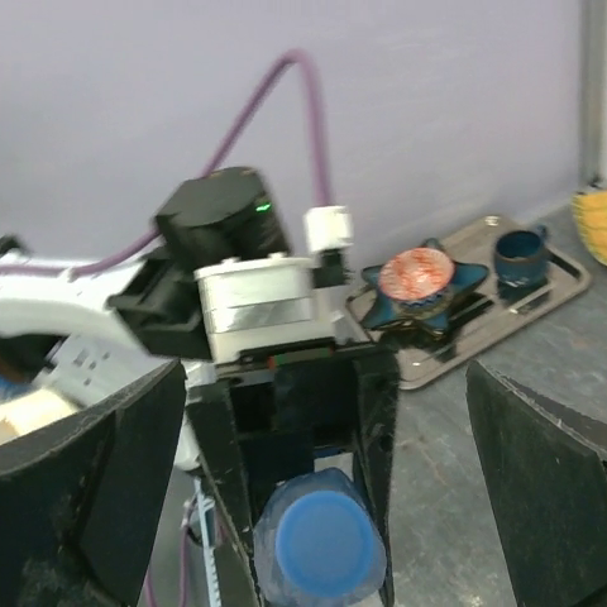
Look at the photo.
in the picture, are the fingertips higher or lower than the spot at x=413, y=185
lower
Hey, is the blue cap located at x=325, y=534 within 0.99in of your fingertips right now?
no
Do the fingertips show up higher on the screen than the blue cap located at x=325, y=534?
yes
